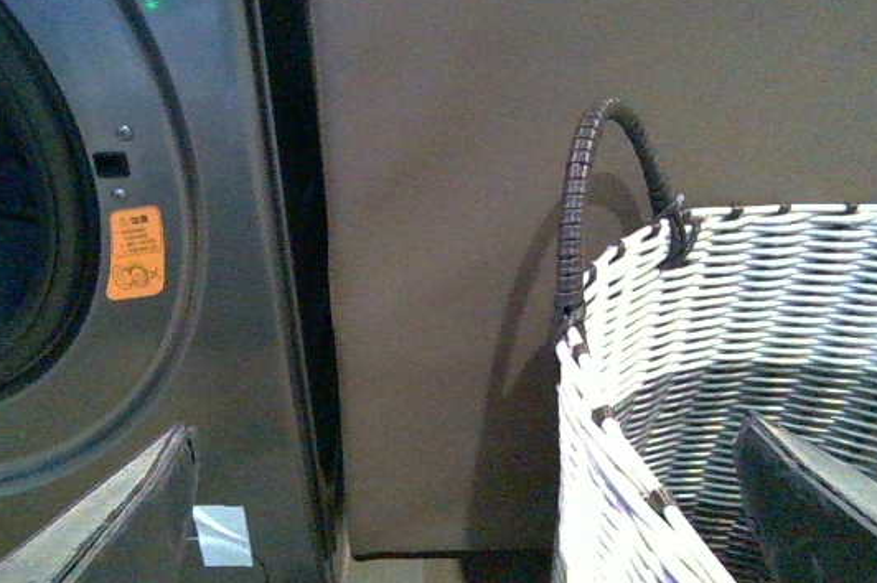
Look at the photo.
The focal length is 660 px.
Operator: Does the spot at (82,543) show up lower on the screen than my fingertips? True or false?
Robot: True.
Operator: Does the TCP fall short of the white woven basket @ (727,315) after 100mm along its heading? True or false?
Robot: True
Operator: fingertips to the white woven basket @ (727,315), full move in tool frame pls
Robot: The gripper should go 8.3in to the right, 6.4in down and 11.4in forward.
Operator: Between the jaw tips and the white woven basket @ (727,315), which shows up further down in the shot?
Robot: In the shot, the jaw tips appear further down.
